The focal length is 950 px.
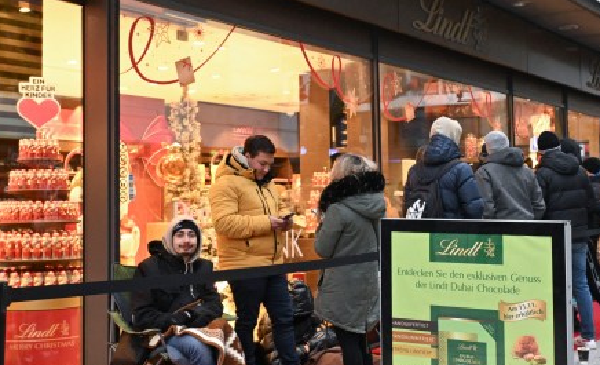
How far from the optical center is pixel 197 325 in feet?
19.6

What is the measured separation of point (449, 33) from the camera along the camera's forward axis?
1072 centimetres

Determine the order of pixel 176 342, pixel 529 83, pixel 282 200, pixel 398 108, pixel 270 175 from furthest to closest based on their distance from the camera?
pixel 529 83 → pixel 398 108 → pixel 282 200 → pixel 270 175 → pixel 176 342

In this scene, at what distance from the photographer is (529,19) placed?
1306 cm

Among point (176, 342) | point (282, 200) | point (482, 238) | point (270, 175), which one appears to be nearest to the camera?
point (482, 238)

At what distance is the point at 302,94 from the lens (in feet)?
29.6

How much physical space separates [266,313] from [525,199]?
2365 millimetres

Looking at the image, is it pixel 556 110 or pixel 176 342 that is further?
pixel 556 110

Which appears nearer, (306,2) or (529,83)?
(306,2)

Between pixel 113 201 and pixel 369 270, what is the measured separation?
5.94 feet

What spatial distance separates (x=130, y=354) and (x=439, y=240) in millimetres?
2950

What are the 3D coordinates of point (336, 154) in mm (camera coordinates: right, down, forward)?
(360, -276, 9450)

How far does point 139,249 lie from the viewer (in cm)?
720

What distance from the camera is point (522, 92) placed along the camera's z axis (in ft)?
45.5

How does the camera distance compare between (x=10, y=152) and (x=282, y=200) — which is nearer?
(x=10, y=152)

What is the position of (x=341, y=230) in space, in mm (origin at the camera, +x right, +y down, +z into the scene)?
(261, 297, 5969)

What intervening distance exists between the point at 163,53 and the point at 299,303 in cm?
229

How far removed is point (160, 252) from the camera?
20.7 feet

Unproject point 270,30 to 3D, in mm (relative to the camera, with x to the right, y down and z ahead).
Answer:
(-254, -1297, 8099)

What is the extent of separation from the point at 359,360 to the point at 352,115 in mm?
4122

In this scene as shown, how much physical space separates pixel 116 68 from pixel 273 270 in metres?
2.27

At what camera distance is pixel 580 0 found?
11.4 m

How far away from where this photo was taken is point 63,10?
6.42m
